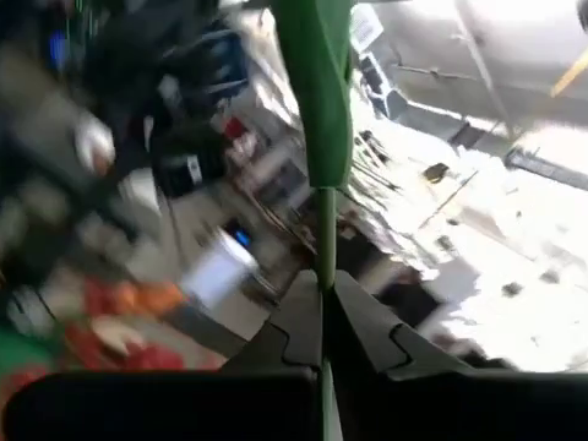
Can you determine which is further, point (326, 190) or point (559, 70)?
point (559, 70)

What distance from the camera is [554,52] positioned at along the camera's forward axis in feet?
7.247

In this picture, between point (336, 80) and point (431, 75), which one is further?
point (431, 75)

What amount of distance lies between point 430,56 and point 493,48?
0.583m

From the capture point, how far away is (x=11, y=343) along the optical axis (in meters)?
0.647

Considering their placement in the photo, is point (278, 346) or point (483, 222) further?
point (483, 222)

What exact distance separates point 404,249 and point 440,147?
944 mm

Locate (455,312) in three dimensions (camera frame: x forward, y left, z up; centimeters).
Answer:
(326.1, -130.9, -75.4)

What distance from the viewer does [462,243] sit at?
3.351 meters

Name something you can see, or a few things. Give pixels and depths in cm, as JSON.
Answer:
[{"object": "broad green leaf", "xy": [311, 74], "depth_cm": 9.3}]

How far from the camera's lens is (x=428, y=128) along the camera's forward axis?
352.9cm

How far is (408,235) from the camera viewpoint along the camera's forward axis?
3.533 meters

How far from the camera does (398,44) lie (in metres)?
3.231

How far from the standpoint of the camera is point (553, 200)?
3.064 metres

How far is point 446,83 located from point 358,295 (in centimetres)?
345.6

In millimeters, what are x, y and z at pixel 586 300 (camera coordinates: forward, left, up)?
(2923, -2127, -585)

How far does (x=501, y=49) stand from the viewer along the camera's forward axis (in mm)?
2474

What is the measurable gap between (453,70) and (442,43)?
231mm
